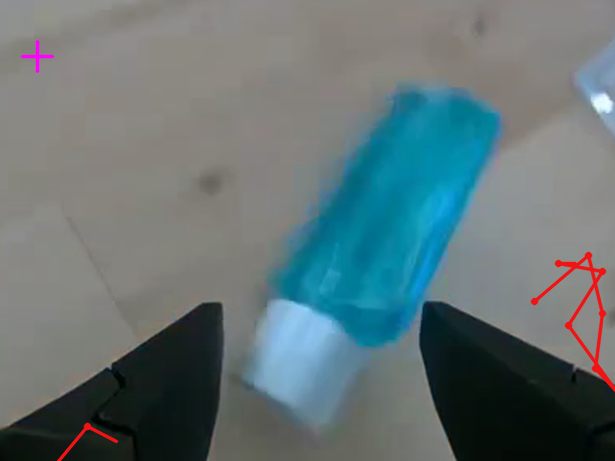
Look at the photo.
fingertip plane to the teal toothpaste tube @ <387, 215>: 2.1 cm.
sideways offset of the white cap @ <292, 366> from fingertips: 0.6 cm to the left.
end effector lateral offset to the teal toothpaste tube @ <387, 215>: 1.7 cm to the right.
